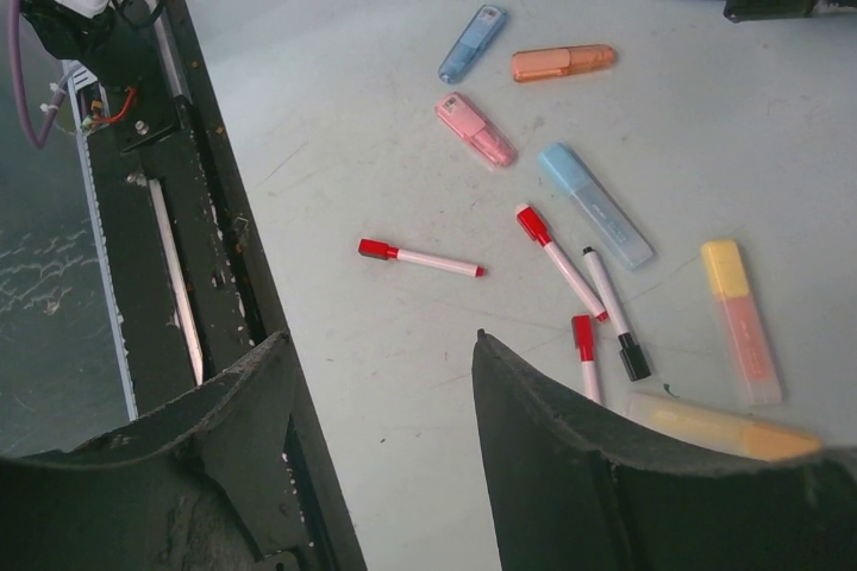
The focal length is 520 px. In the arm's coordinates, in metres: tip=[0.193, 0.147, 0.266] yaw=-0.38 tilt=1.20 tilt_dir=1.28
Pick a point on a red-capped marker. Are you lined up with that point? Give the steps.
Red-capped marker: at (374, 249)
Spot straight below the gripper: (458, 406)
Offset right in the picture ≈ -0.063 m
Offset up in the picture ≈ 0.129 m
Picture right, in the arm's axes = (cos(yaw), sin(yaw)) = (cos(-0.38), sin(-0.38)) = (0.929, -0.371)
Picture up, in the arm's axes = (-sin(yaw), cos(yaw)) = (0.371, 0.929)
Move = offset right × picture right + offset up × picture up = -0.063 × (0.929, -0.371) + 0.129 × (0.371, 0.929) = (-0.011, 0.143) m
Target = tip + move = (0.193, 0.147) + (-0.011, 0.143) = (0.182, 0.290) m
Length of the move = √((-0.011)² + 0.143²) = 0.143 m
Lined up (within 0.02 m)? 0.143 ≥ 0.02, so no
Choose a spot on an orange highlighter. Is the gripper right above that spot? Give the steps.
Orange highlighter: at (556, 62)
Spot straight below the gripper: (458, 406)
Offset right in the picture ≈ 0.097 m
Offset up in the picture ≈ 0.285 m
Picture right, in the arm's axes = (cos(yaw), sin(yaw)) = (cos(-0.38), sin(-0.38)) = (0.929, -0.371)
Picture up, in the arm's axes = (-sin(yaw), cos(yaw)) = (0.371, 0.929)
Move = offset right × picture right + offset up × picture up = 0.097 × (0.929, -0.371) + 0.285 × (0.371, 0.929) = (0.196, 0.229) m
Target = tip + move = (0.193, 0.147) + (0.196, 0.229) = (0.389, 0.376) m
Length of the move = √(0.196² + 0.229²) = 0.301 m
Lined up (within 0.02 m)? 0.301 ≥ 0.02, so no
